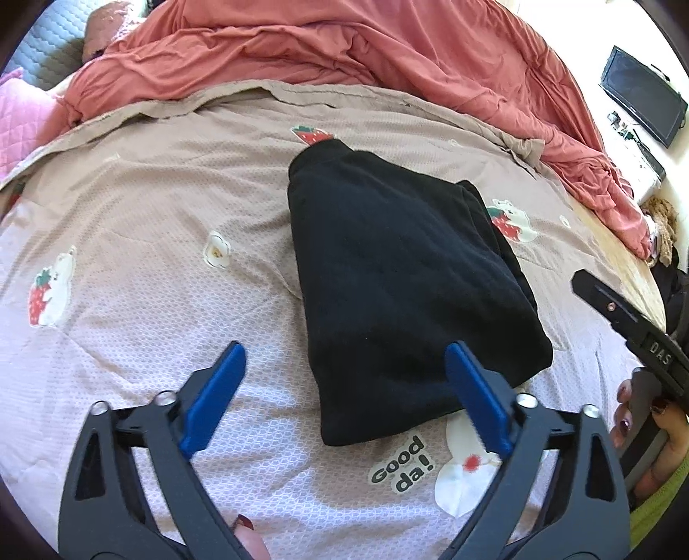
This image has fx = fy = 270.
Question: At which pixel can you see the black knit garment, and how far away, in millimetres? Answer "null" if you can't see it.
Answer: x=401, y=293, 158 millimeters

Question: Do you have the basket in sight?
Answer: No.

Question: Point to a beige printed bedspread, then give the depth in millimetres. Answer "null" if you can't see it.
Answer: x=151, y=241, 202 millimeters

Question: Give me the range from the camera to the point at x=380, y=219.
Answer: Roughly 185 millimeters.

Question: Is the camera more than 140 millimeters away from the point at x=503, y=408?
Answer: No.

